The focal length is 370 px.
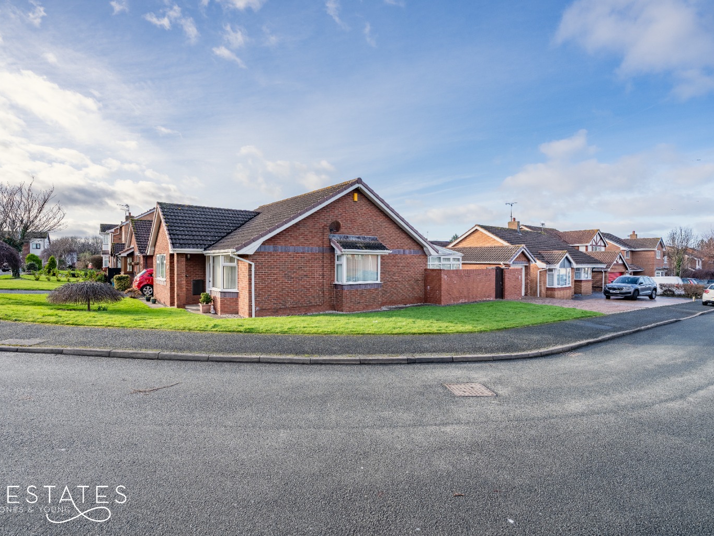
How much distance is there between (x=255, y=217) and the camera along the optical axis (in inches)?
797

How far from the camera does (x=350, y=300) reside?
1589cm

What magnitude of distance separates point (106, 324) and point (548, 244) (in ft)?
109

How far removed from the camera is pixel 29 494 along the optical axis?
3.47 meters

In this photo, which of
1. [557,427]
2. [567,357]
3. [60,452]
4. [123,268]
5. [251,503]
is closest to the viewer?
[251,503]

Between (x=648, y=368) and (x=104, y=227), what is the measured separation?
59.2m

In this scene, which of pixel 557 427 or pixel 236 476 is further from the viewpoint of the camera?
pixel 557 427

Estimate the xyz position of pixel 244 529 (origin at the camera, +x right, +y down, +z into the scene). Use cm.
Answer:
(-95, 219, 306)

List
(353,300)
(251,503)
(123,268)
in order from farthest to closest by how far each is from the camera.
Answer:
(123,268) → (353,300) → (251,503)

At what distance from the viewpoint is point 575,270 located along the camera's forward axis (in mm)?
30856

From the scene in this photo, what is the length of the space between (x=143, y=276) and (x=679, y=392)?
917 inches

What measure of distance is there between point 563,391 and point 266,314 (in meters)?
10.5

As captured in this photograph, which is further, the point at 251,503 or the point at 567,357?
the point at 567,357

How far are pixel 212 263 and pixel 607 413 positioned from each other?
15.2 meters

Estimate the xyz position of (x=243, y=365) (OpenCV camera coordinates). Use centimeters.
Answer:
(-249, 213, 801)

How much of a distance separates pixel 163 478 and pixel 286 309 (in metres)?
11.1

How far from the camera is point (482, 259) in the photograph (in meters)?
27.0

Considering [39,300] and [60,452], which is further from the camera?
[39,300]

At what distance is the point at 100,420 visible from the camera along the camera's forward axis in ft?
16.5

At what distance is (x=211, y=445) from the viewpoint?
443cm

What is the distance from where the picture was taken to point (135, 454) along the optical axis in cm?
417

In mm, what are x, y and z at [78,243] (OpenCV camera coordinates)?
(-58360, -5166, 75482)

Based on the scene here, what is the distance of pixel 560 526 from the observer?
3234mm
